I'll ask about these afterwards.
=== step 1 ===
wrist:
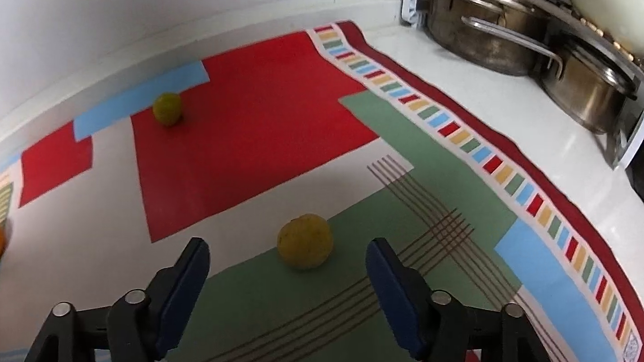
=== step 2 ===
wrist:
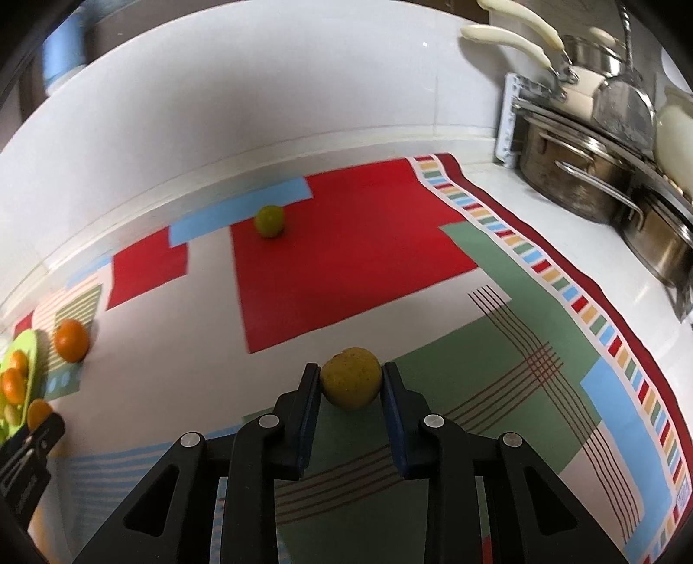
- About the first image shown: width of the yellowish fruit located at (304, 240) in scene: 2.8 cm
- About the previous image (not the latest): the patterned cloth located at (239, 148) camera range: 20.4 cm
